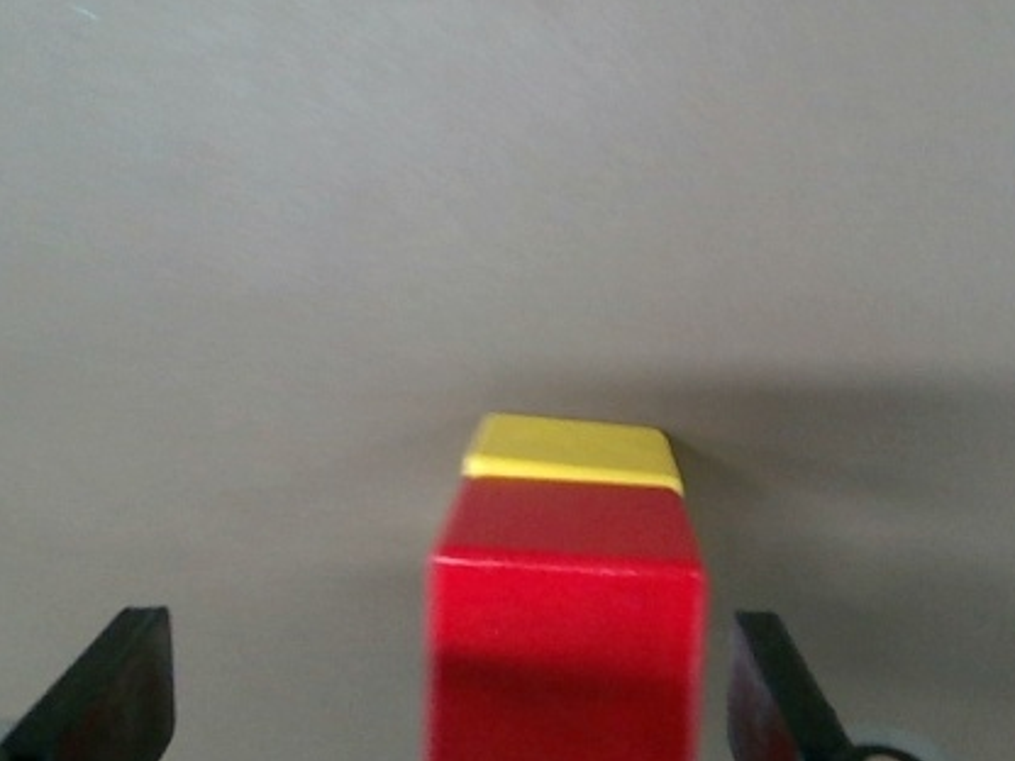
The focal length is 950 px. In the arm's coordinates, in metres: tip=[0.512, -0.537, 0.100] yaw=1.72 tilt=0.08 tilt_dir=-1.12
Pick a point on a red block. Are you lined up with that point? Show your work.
Red block: pixel (567, 586)
Where the gripper would land: (462, 600)
Gap right in the picture ≈ 0.020 m
Gap up in the picture ≈ 0.003 m
Picture right, in the arm's axes = (cos(yaw), sin(yaw)) = (cos(1.72), sin(1.72)) = (-0.149, 0.989)
Picture up, in the arm's axes = (-sin(yaw), cos(yaw)) = (-0.989, -0.149)
Move = gap right · picture right + gap up · picture up = 0.020 · (-0.149, 0.989) + 0.003 · (-0.989, -0.149) = (-0.006, 0.019) m
New position = tip + move = (0.512, -0.537) + (-0.006, 0.019) = (0.506, -0.518) m
Length of the move = √((-0.006)² + 0.019²) = 0.01992 m
Lined up (within 0.02 m)? 0.01992 < 0.02, so yes
